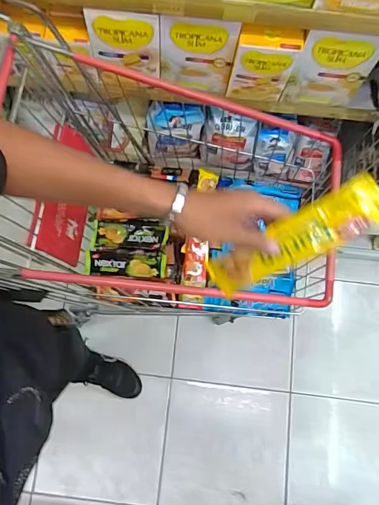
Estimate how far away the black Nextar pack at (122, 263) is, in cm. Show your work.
Opposite edges: (89, 263), (164, 265)
True span: about 17.0 cm
Span in pixels = sqrt((164 - 89)^2 + (265 - 263)^2) = 75 px
Focal length: about 400 px
Depth = focal length * true span / span in pixels = 400 * 17.0 / 75 = 90.7 cm
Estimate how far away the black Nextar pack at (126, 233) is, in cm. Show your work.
Opposite edges: (95, 233), (169, 236)
True span: about 17.0 cm
Span in pixels = sqrt((169 - 95)^2 + (236 - 233)^2) = 74 px
Depth = focal length * true span / span in pixels = 400 * 17.0 / 74 = 91.9 cm
